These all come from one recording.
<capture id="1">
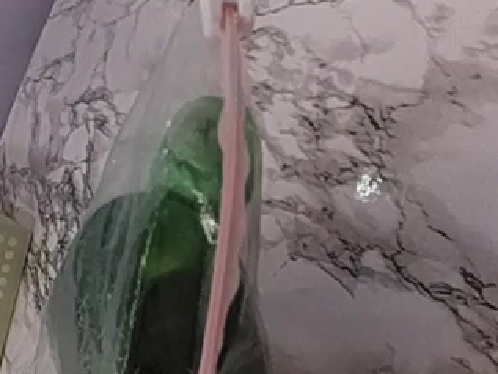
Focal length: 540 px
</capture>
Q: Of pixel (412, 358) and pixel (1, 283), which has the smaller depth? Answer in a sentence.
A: In the depth comparison of pixel (412, 358) and pixel (1, 283), the closer one is pixel (412, 358).
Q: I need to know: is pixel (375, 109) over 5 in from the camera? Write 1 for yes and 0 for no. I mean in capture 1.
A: 1
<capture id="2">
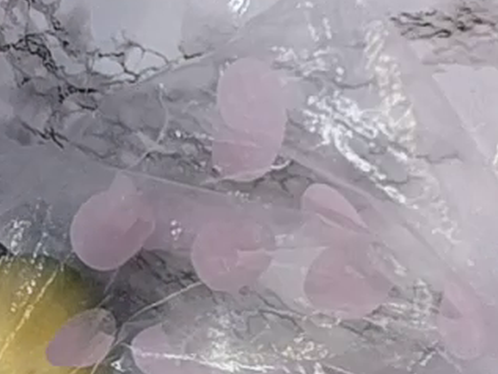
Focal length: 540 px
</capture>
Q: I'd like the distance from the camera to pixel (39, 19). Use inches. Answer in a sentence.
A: The distance between the lens and pixel (39, 19) is 10.8 in.
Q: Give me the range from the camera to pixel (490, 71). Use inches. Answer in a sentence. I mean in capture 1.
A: The image puts pixel (490, 71) at a depth of 9.0 in.
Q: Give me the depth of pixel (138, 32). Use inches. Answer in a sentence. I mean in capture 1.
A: Pixel (138, 32) is at a depth of 18.9 in.
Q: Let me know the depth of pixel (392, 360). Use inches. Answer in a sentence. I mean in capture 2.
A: From the lens, pixel (392, 360) is about 6.9 in away.
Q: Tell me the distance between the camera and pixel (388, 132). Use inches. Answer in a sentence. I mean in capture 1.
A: The camera is separated from pixel (388, 132) by 10.3 in.
